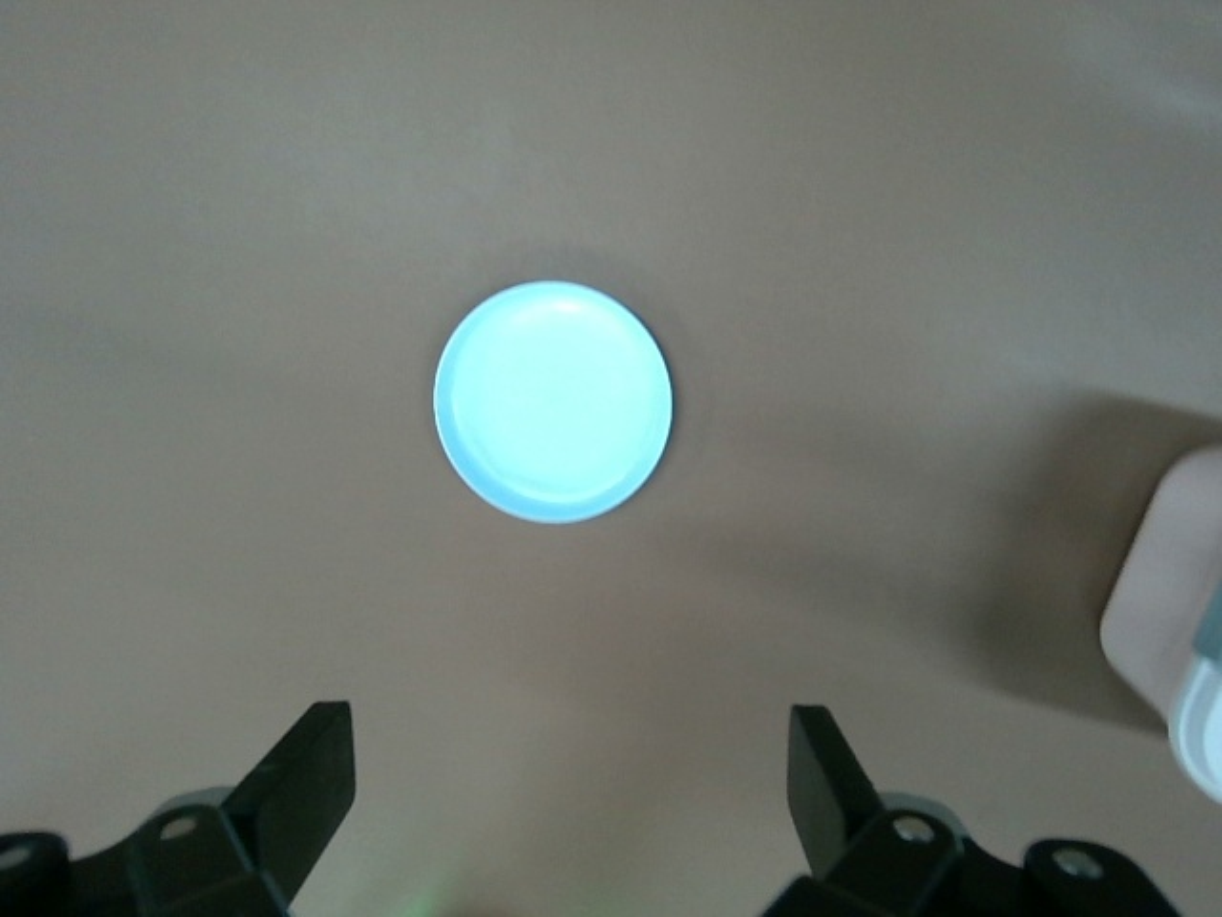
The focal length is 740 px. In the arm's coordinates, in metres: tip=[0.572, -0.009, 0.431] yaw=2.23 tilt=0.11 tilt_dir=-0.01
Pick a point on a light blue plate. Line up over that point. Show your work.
Light blue plate: pixel (554, 383)
Spot straight below the gripper: (639, 453)
Error right in the image: about -0.066 m
Error up in the image: about 0.056 m
Image right, in the arm's axes = (cos(yaw), sin(yaw)) = (cos(2.23), sin(2.23)) = (-0.612, 0.790)
Image up, in the arm's axes = (-sin(yaw), cos(yaw)) = (-0.790, -0.612)
Move = error right * image right + error up * image up = -0.066 * (-0.612, 0.790) + 0.056 * (-0.790, -0.612) = (-0.004, -0.086) m
Goal = tip + move = (0.572, -0.009) + (-0.004, -0.086) = (0.568, -0.095) m
Length of the move = sqrt((-0.004)^2 + (-0.086)^2) = 0.086 m
Lined up before moving (within 0.02 m)? 0.086 >= 0.02, so no
